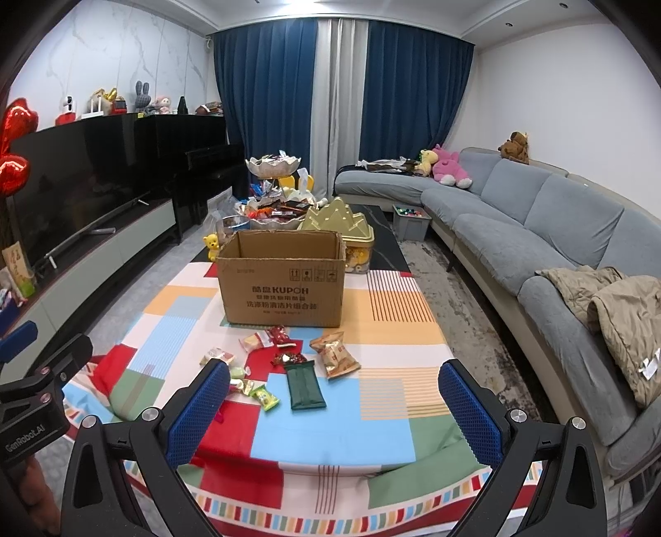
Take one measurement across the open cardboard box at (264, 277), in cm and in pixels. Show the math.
Actual span ≈ 23.0 cm
Edges: (217, 277), (344, 279)
Span in the image = √((344 − 217)² + (279 − 277)²) = 127 px
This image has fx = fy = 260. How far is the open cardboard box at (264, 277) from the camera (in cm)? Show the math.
Distance = focal length × actual span ÷ span in the image = 260 × 23.0 ÷ 127 = 47.1 cm
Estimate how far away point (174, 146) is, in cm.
162.9
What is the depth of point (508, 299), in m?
0.90
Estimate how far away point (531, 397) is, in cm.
73.2
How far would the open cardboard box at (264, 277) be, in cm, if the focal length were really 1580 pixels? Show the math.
Distance = focal length × actual span ÷ span in the image = 1580 × 23.0 ÷ 127 = 286.1 cm
